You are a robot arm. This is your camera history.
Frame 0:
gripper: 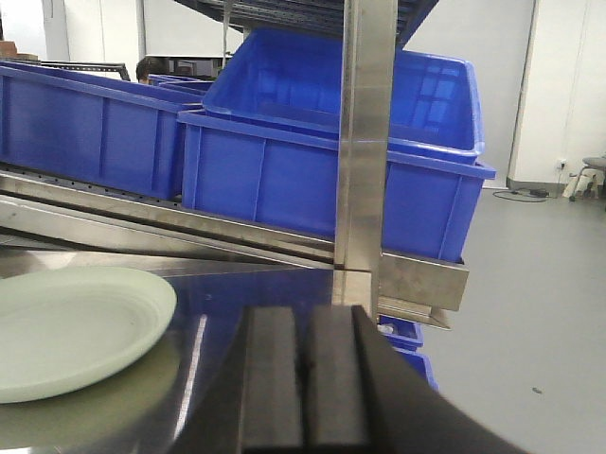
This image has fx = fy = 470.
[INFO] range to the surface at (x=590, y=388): 1581 mm.
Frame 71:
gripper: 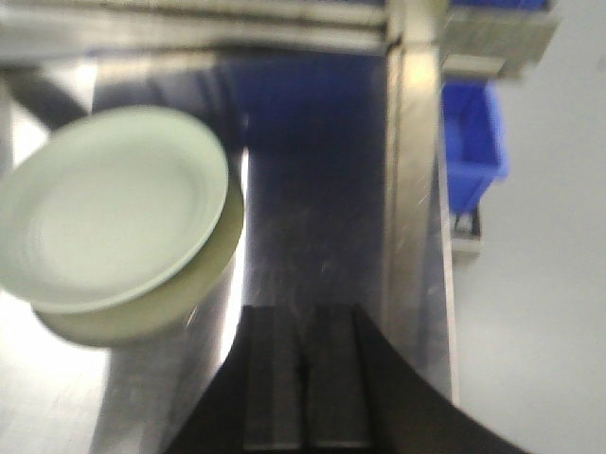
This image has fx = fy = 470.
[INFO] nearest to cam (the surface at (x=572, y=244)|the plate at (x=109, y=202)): The plate at (x=109, y=202).
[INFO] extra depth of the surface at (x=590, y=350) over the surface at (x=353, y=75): 505 mm.
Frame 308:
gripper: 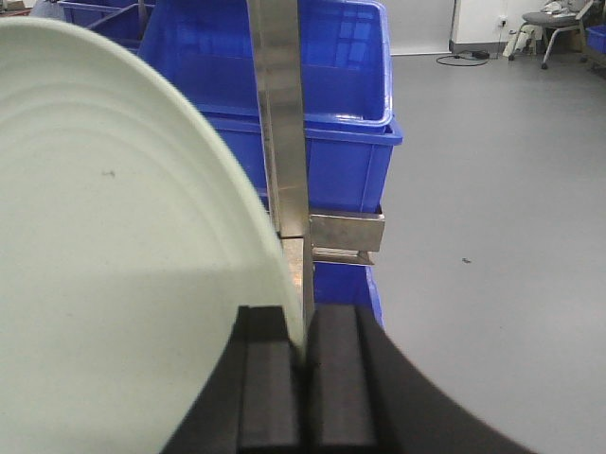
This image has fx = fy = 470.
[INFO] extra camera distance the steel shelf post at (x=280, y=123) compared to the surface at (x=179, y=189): 503 mm.
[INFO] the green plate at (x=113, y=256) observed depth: 150 mm.
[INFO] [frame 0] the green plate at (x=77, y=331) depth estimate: 447 mm.
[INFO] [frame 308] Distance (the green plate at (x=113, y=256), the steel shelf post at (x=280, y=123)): 511 mm.
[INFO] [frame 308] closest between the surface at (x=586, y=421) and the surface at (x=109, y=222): The surface at (x=109, y=222).
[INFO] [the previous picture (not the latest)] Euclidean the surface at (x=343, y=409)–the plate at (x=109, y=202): 385 mm.
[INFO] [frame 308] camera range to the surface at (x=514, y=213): 2065 mm.
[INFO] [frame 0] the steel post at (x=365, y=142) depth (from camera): 595 mm.
